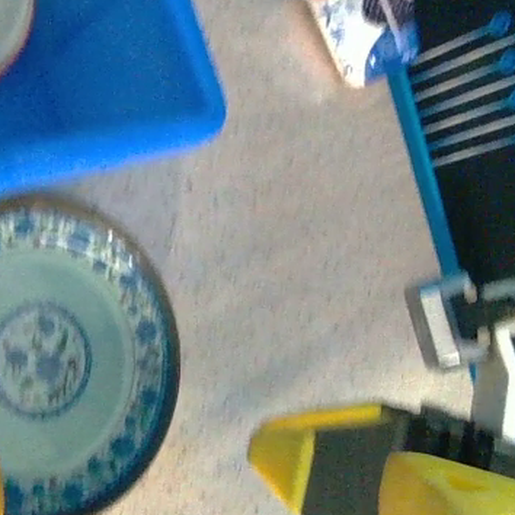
If we want the gripper farther from the bright blue rectangular plastic bin at pixel (112, 82), do we nudge it right or left?
a) right b) left
=> a) right
Is it left or right that the blue patterned plate at pixel (25, 341) needs to move in order to be horizontally centred in the image?
a) right b) left
=> a) right
Which is it in the photo: is the blue patterned plate at pixel (25, 341) up or down from the bright blue rectangular plastic bin at pixel (112, 82)?
a) down b) up
=> a) down
